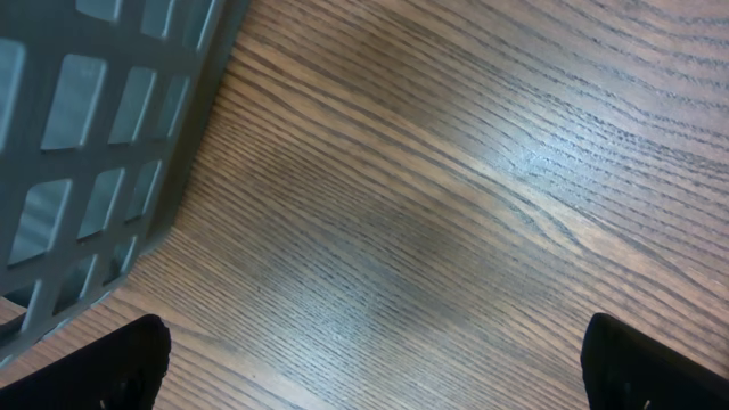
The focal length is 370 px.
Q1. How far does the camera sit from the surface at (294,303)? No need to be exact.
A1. Maybe 8 in.

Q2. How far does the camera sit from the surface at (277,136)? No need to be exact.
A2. Maybe 8 in.

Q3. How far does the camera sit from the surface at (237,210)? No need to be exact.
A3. Maybe 8 in.

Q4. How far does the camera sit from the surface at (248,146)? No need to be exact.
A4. Maybe 8 in.

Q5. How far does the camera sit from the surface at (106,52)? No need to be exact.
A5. Maybe 4 in.

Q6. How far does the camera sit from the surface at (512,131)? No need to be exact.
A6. Maybe 7 in.

